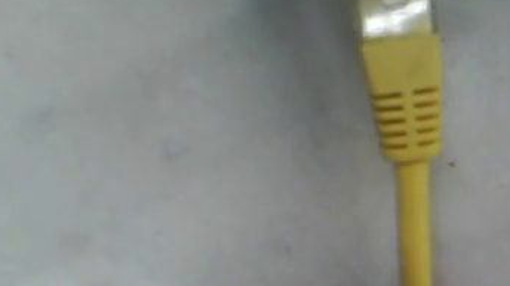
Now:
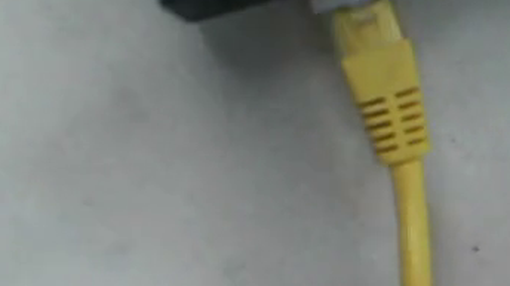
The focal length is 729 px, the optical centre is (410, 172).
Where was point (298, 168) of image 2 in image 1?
[241, 32]
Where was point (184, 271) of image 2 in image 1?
[93, 137]
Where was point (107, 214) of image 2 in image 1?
[3, 56]
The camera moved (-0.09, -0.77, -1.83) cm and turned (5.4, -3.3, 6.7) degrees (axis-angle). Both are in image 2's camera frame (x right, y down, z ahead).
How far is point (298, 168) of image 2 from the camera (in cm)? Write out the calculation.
In image 1: (241, 32)
Lens distortion: small
With the camera's turn undone = (241, 32) rotated by (-5.4, 3.3, -6.7) degrees = (276, 121)
Shift in y = 121 - 168 = -47 px
Pixels from centre = 121 - 172 = -51 px
Depth = (focal length × move down - pixels from centre × move ahead) / shift = (729 × (-0.77) - (-51) × (-1.83)) / (-47) = (-561.33 - 93.33) / (-47) = -654.66 / (-47) = 13.9 cm
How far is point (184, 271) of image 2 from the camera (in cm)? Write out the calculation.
In image 1: (93, 137)
Lens distortion: small
With the camera's turn undone = (93, 137) rotated by (-5.4, 3.3, -6.7) degrees = (143, 240)
Shift in x = 143 - 184 = -41 px
Pixels from centre = 143 - 410 = -267 px
Depth = (focal length × move right - pixels from centre × move ahead) / shift = (729 × (-0.09) - (-267) × (-1.83)) / (-41) = (-65.61 - 488.61) / (-41) = -554.22 / (-41) = 13.5 cm
